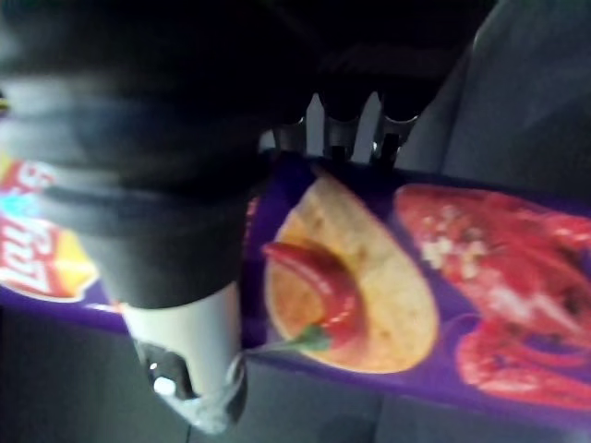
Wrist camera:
**Question:** What's the camera depth reading for the surface at column 315, row 350 (cm)? Number only.
**Answer:** 8.3

**Question:** Please tell me the depth of the surface at column 452, row 376 as seen from the camera. In cm, please. Number only.
**Answer:** 8.1

**Question:** What's the distance to the surface at column 362, row 355 from the camera position (cm)? Number only.
**Answer:** 8.3

**Question:** From the viewpoint of this shot, is the surface at column 202, row 323 under 16cm away? Write 1 for yes and 0 for no.
**Answer:** 1

**Question:** Report the depth value at the surface at column 511, row 311. In cm, please. Number only.
**Answer:** 7.8

**Question:** Calculate the distance from the surface at column 202, row 323 to the surface at column 362, row 355. In cm, please. Number only.
**Answer:** 4.8

